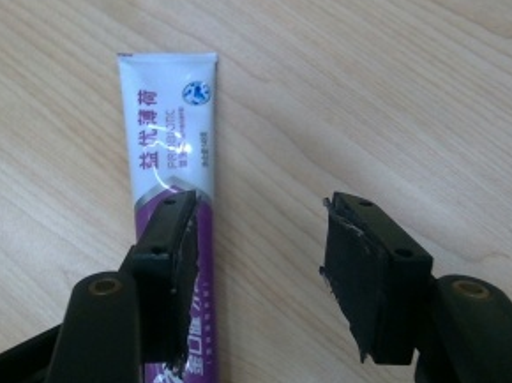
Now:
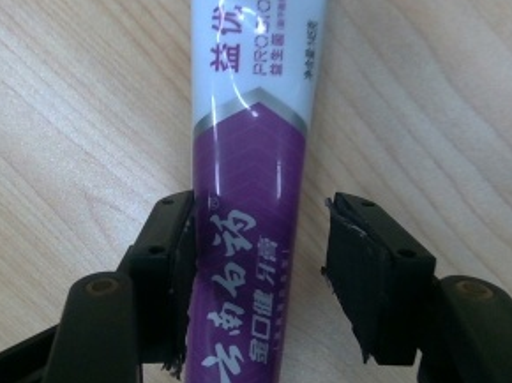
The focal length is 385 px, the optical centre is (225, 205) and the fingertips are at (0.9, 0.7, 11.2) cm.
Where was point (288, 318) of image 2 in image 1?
[217, 339]
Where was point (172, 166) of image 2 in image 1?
[124, 240]
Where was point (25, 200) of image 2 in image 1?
[17, 281]
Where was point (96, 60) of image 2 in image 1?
[67, 175]
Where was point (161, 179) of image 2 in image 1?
[117, 250]
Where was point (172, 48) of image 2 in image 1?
[118, 161]
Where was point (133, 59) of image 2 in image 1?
[92, 171]
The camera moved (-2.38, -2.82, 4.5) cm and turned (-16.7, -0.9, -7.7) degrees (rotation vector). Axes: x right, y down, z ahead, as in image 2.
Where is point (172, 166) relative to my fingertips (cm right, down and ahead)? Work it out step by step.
In image 1: (124, 240)
Lens distortion: small
Corrected for the turn = (124, 240) rotated by (16.7, 0.9, 7.7) degrees = (132, 113)
Shift in y = 113 - 166 = -53 px
Pixels from centre = 113 - 205 = -92 px
Depth = (focal length * move down - pixels from centre * move ahead) / shift = (385 * (-2.82) - (-92) * 4.5) / (-53) = (-1085.7 - (-414)) / (-53) = -671.7 / (-53) = 12.7 cm
Right of the camera = (x - centre x) * depth / focal length = (172 - 225) * 12.7 / 385 = -1.7 cm
Down from the camera = (y - centre y) * depth / focal length = (166 - 205) * 12.7 / 385 = -1.3 cm
From the fingertips = (right, down, depth) - fingertips = (-1.7, -1.3, 12.7) - (0.9, 0.7, 11.2) = (-2.6, -2.0, 1.5) cm
Between the fingers? no
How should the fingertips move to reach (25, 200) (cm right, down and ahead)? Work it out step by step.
In image 1: (17, 281)
Lens distortion: small
Corrected for the turn = (17, 281) rotated by (16.7, 0.9, 7.7) degrees = (25, 140)
Shift in y = 140 - 200 = -60 px
Pixels from centre = 140 - 205 = -65 px
Depth = (focal length * move down - pixels from centre * move ahead) / shift = (385 * (-2.82) - (-65) * 4.5) / (-60) = (-1085.7 - (-292.5)) / (-60) = -793.2 / (-60) = 13.2 cm
Right of the camera = (x - centre x) * depth / focal length = (25 - 225) * 13.2 / 385 = -6.9 cm
Down from the camera = (y - centre y) * depth / focal length = (200 - 205) * 13.2 / 385 = -0.2 cm
From the fingertips = (right, down, depth) - fingertips = (-6.9, -0.2, 13.2) - (0.9, 0.7, 11.2) = (-7.8, -0.9, 2.0) cm
Between the fingers? no
